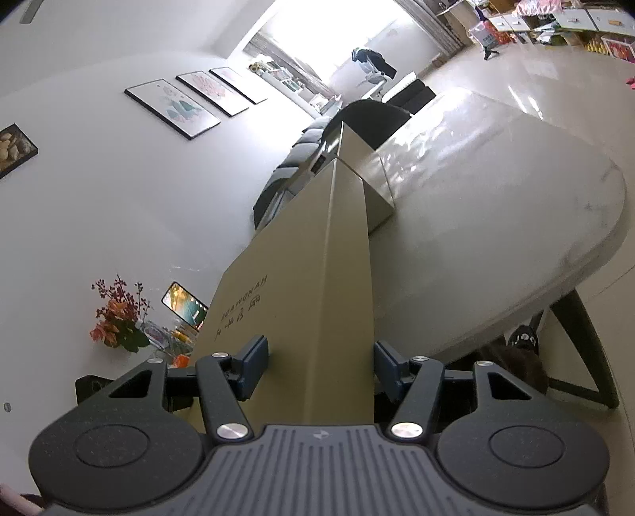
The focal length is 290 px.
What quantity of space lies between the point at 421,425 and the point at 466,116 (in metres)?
0.53

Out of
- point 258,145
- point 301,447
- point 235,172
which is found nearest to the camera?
point 301,447

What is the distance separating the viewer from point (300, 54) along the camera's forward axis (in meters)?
3.90

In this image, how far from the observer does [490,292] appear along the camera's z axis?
0.21 meters

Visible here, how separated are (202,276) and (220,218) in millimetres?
432

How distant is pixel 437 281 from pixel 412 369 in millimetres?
194

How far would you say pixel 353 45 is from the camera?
370.0cm

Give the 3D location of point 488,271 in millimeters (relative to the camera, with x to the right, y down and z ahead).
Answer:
(145, -3, 227)

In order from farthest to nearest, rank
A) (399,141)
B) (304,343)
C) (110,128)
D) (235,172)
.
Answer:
(235,172) → (110,128) → (399,141) → (304,343)

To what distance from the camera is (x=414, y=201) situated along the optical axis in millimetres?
401

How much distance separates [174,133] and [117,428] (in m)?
2.11

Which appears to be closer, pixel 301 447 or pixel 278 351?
pixel 301 447

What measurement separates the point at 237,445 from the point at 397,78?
197.78 inches

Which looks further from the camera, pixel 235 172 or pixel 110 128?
pixel 235 172

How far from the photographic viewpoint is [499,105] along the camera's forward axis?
1.139 ft

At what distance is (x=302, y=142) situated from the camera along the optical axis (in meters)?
2.69

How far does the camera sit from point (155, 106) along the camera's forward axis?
1.63m

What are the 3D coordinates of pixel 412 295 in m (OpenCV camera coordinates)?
(0.094, 0.022, 0.294)

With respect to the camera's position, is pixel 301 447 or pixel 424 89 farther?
pixel 424 89

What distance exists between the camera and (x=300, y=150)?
2.42m

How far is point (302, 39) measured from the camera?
3.69 m

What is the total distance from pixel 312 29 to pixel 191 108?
319.3 cm

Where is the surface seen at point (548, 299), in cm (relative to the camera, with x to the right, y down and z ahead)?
(17.1, 1.9, 17.3)
